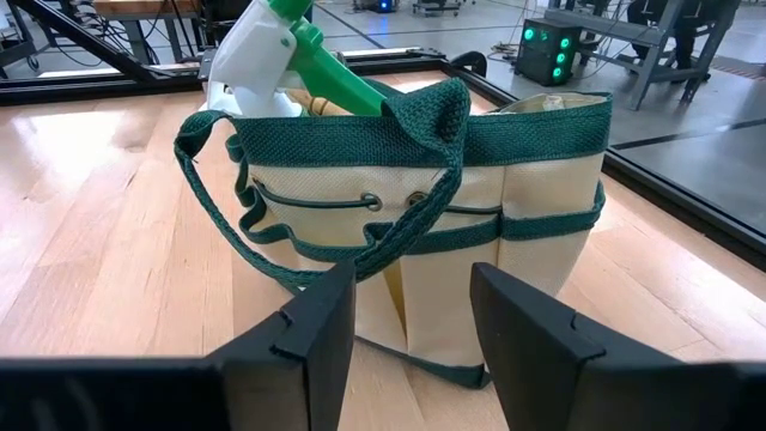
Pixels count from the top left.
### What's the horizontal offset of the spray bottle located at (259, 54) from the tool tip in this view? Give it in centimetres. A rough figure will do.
6 left

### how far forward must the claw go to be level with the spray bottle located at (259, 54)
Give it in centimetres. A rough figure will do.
8

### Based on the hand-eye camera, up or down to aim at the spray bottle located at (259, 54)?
up

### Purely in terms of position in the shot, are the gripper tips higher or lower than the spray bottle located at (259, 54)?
lower

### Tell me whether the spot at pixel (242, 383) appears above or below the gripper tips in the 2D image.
below

